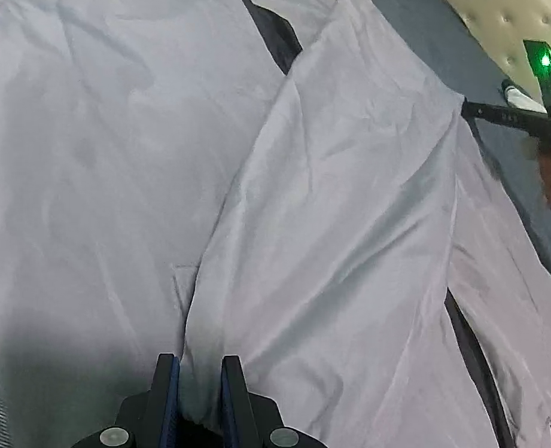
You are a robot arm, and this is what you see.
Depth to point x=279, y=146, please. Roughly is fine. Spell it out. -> twenty centimetres
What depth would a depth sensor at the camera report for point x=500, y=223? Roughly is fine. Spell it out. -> thirty-three centimetres
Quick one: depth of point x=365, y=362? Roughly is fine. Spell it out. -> sixteen centimetres
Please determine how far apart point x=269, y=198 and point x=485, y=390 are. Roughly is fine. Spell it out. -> nineteen centimetres
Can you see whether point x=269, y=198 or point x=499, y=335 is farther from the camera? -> point x=499, y=335
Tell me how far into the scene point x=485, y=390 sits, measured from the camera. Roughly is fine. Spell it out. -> twenty centimetres
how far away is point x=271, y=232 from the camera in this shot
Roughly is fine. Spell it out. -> seventeen centimetres
